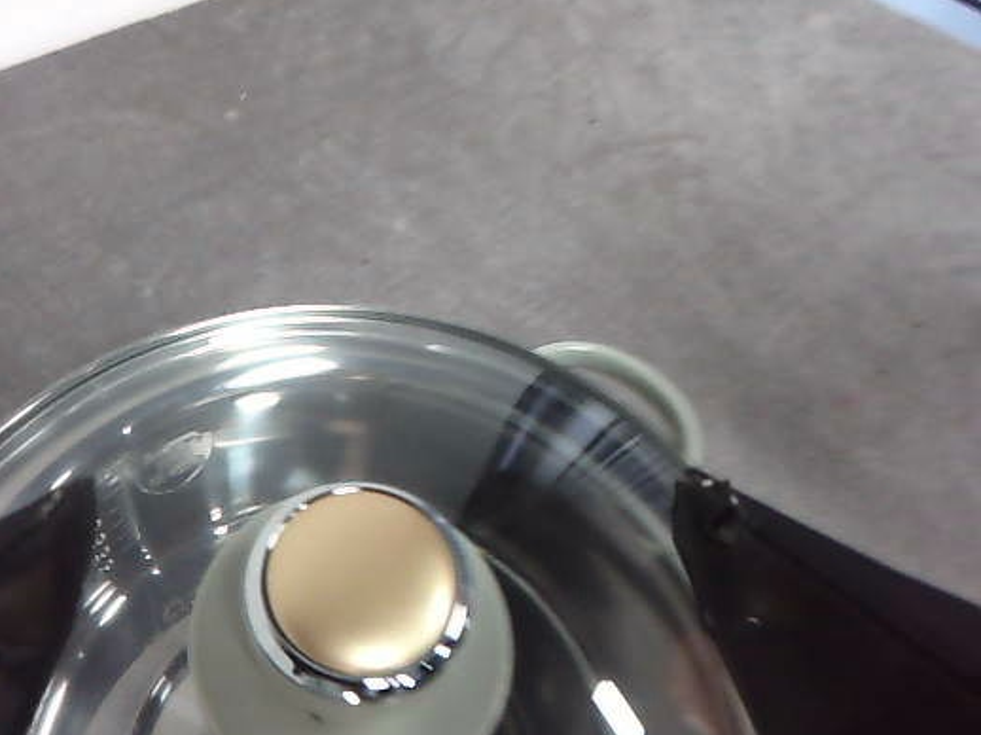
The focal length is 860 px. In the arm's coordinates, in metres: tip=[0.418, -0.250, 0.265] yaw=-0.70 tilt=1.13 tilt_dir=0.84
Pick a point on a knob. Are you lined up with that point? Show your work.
Knob: pixel (358, 582)
Where the gripper would land, going straight down: (372, 643)
Error right in the picture ≈ -0.002 m
Error up in the picture ≈ 0.012 m
Picture right, in the arm's axes = (cos(yaw), sin(yaw)) = (cos(-0.70), sin(-0.70)) = (0.765, -0.644)
Picture up, in the arm's axes = (-sin(yaw), cos(yaw)) = (0.644, 0.765)
Move = error right * picture right + error up * picture up = -0.002 * (0.765, -0.644) + 0.012 * (0.644, 0.765) = (0.006, 0.010) m
New position = tip + move = (0.418, -0.250) + (0.006, 0.010) = (0.424, -0.240) m
Distance to move = sqrt(0.006^2 + 0.010^2) = 0.012 m
Lined up (within 0.02 m)? 0.012 < 0.02, so yes
